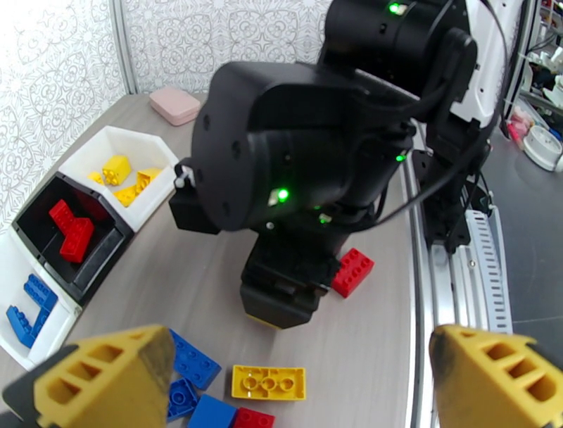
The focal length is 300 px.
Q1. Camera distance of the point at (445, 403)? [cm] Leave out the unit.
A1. 7.0

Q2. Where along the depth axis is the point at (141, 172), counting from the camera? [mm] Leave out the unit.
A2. 365

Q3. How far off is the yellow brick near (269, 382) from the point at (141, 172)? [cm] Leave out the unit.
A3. 31.3

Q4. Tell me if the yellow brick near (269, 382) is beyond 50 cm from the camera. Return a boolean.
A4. false

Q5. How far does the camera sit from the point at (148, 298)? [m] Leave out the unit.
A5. 0.289

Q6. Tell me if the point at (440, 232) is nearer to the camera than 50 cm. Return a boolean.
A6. true

